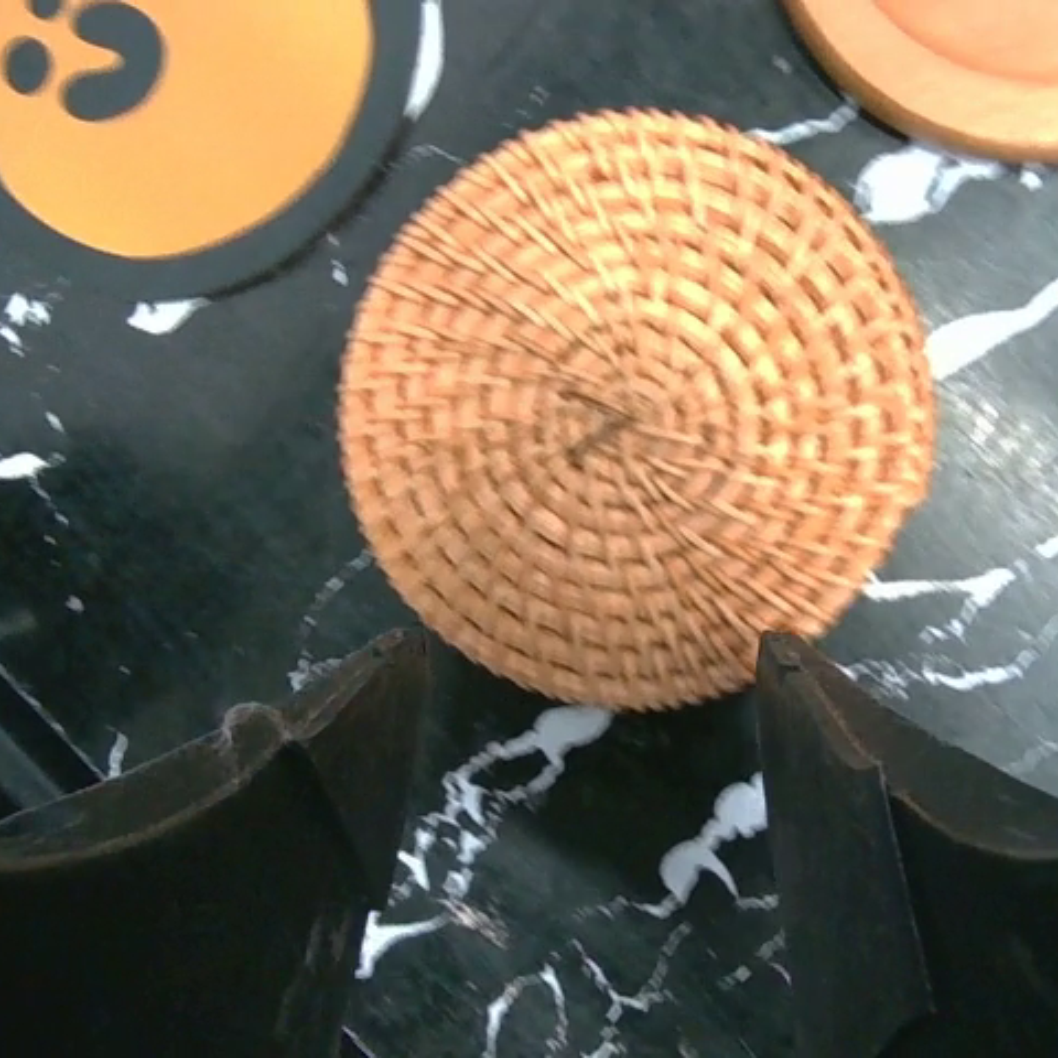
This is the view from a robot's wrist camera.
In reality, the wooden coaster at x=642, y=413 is 96 millimeters wide.
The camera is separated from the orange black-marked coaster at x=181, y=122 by 166 millimeters.
